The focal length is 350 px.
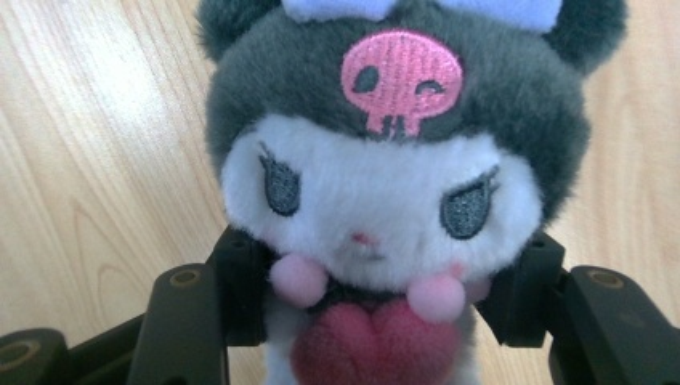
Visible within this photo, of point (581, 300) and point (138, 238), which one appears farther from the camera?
point (138, 238)

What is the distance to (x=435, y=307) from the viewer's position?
0.217ft

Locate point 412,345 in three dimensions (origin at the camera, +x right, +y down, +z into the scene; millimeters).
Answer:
(14, 29, 65)

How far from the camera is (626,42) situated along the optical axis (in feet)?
0.448

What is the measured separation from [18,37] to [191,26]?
71 millimetres

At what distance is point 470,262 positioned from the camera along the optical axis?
6.7cm

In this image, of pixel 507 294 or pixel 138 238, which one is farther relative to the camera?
pixel 138 238

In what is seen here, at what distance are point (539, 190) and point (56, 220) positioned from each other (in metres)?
0.188

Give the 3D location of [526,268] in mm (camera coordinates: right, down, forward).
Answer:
(39, 16, 72)

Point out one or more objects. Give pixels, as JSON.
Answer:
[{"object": "small plush toy", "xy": [377, 183]}]

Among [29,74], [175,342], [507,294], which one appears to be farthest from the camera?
[29,74]

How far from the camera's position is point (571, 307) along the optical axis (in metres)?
0.065

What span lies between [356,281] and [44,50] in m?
0.162

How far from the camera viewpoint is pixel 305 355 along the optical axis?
68mm

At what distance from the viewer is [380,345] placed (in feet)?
0.217

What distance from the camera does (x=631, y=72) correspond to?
0.138 meters

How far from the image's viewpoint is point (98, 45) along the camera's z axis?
0.141 metres

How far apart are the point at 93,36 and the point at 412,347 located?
164 mm
